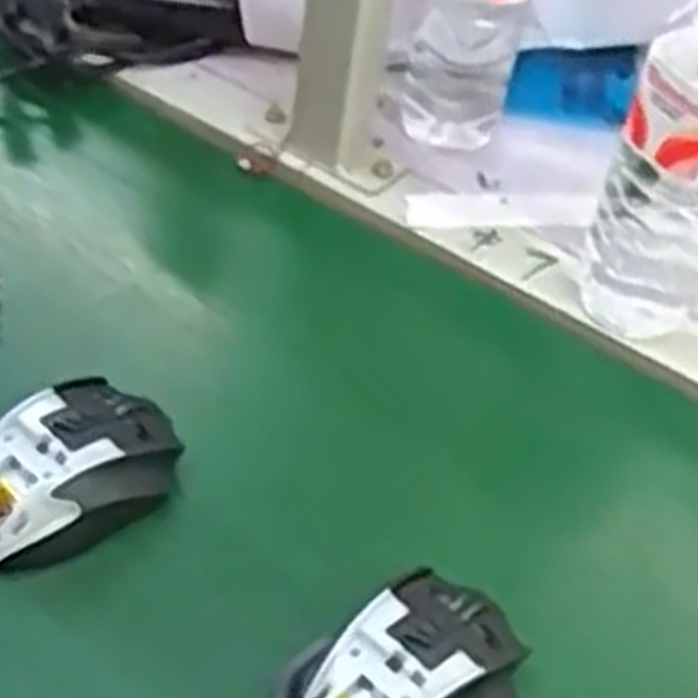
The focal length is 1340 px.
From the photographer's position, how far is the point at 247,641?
2.103ft

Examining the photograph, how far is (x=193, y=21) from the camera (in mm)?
893

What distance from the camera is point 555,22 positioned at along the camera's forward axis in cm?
90.5

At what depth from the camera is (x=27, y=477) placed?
59.0 centimetres

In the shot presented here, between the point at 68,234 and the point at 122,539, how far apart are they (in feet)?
0.789

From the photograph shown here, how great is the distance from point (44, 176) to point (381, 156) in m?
0.209

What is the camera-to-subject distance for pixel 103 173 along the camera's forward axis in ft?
2.781

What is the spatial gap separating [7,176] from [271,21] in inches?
8.03

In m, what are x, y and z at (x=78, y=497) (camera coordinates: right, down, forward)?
(-0.120, 0.066, 0.586)

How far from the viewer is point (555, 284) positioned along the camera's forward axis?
778 mm

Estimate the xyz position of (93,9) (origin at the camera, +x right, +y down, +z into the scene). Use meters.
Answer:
(-0.168, -0.222, 0.886)

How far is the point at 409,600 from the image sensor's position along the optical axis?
21.92 inches

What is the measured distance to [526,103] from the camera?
35.69 inches

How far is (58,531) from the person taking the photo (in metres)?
0.583

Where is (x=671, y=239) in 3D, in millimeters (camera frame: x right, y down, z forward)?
(161, -54, 689)
